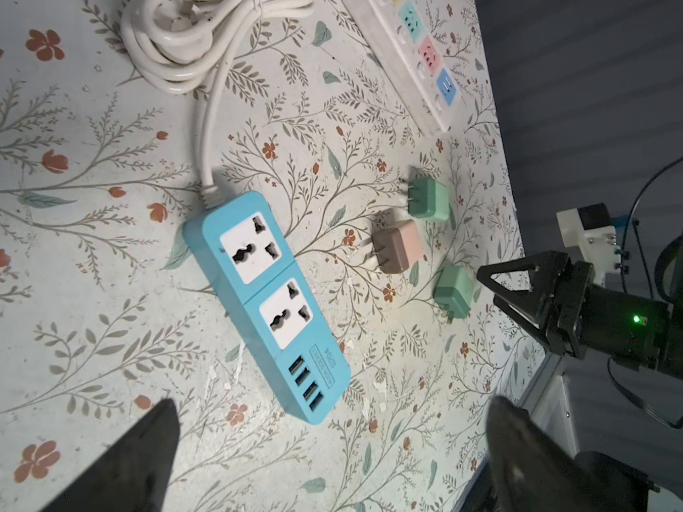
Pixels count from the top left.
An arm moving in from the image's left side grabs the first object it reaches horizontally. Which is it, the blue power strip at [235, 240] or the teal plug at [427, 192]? The blue power strip.
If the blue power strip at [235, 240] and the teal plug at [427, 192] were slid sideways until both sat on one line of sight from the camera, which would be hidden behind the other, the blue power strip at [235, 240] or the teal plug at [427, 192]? The teal plug.
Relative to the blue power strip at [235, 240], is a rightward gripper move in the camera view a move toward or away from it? Away from.
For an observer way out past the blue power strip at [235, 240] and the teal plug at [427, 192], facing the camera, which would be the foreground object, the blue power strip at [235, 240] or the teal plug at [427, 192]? The teal plug.
